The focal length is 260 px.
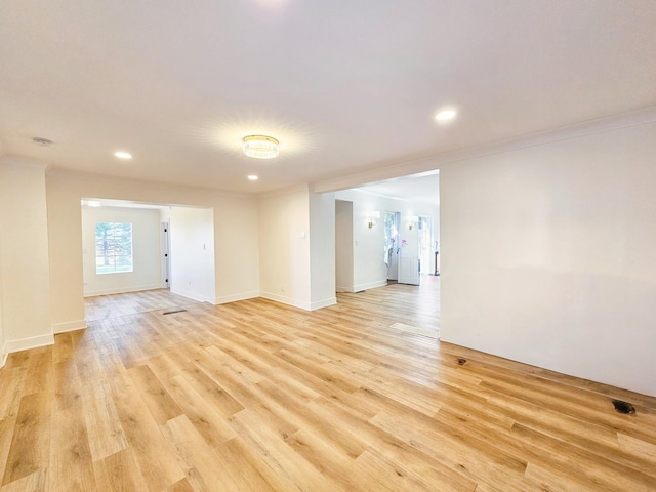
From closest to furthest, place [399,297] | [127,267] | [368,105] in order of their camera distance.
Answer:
1. [368,105]
2. [399,297]
3. [127,267]

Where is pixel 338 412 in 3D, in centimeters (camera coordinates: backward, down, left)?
(-214, 135, -9)

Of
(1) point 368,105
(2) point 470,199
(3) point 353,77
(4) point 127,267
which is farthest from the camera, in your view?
(4) point 127,267

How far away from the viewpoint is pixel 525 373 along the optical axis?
9.03 feet

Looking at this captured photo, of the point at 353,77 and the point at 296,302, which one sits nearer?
the point at 353,77

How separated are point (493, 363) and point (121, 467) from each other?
3410 mm

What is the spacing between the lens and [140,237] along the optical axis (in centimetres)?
779

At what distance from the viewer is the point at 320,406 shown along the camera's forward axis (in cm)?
222

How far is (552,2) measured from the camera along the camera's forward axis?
122 centimetres

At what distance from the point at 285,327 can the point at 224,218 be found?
304 cm

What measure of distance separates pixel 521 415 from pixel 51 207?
635 centimetres

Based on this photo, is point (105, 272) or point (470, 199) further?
point (105, 272)

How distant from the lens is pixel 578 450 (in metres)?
1.74

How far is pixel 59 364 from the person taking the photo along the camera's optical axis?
3029 mm

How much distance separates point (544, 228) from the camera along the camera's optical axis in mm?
2834

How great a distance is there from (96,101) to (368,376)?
3.35m

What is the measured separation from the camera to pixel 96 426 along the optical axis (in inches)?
77.9

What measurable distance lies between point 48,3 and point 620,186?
4183 mm

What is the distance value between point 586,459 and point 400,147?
3.01 metres

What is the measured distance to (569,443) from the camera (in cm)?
180

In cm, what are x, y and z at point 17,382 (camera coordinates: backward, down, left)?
(-263, 136, 308)

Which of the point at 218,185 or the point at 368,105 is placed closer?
the point at 368,105

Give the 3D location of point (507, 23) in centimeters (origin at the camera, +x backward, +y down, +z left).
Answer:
(-133, -112, -90)
